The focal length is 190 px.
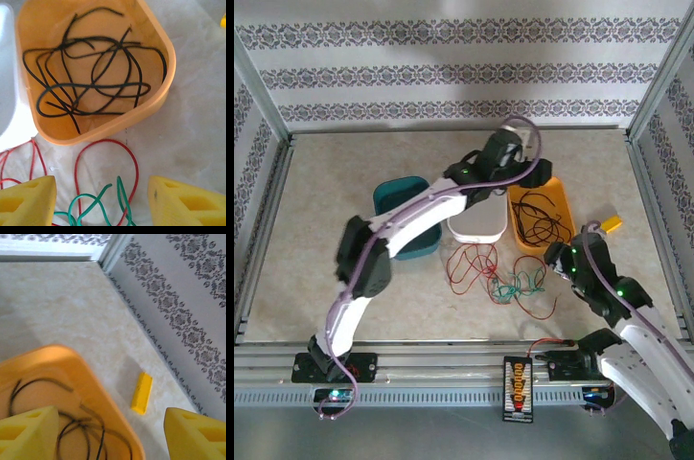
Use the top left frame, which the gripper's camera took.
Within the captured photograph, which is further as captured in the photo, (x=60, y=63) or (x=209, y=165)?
(x=60, y=63)

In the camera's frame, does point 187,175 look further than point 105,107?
No

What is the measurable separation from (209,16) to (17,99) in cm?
25.5

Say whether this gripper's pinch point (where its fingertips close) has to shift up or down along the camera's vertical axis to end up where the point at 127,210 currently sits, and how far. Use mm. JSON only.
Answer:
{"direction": "down", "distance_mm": 72}

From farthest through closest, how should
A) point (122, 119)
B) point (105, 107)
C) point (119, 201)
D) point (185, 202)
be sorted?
point (105, 107) > point (119, 201) > point (122, 119) > point (185, 202)

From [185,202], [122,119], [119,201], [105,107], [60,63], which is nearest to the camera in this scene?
[185,202]

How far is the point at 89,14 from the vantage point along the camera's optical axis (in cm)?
30.0

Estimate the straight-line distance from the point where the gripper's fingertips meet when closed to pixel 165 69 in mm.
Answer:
130

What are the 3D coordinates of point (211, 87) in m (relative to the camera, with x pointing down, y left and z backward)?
(-0.028, -0.107, -0.209)

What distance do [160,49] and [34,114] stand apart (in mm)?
153

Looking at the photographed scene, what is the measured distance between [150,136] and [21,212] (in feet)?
0.584

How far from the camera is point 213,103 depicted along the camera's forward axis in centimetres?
20.4

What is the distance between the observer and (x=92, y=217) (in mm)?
219

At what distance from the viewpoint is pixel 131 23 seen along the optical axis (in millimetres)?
264

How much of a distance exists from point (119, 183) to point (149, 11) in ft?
0.613

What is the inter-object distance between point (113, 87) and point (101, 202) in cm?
14.1

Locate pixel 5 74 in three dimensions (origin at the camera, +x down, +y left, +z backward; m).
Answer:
(-0.075, 0.207, -0.343)

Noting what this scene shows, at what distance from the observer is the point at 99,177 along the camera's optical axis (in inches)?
8.99

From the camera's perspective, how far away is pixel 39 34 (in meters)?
0.296

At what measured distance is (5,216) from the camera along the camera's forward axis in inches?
2.18

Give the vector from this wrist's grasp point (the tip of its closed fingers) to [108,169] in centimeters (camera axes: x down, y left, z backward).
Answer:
(3.3, 0.1, -13.4)

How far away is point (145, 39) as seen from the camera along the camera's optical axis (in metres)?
0.238

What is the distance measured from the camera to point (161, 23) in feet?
0.827

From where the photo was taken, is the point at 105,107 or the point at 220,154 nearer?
the point at 220,154

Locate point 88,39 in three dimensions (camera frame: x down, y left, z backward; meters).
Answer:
(-0.114, 0.038, -0.283)

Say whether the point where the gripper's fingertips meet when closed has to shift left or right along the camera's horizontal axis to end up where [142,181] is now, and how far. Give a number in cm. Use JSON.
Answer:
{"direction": "right", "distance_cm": 3.8}

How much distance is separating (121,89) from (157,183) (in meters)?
0.171
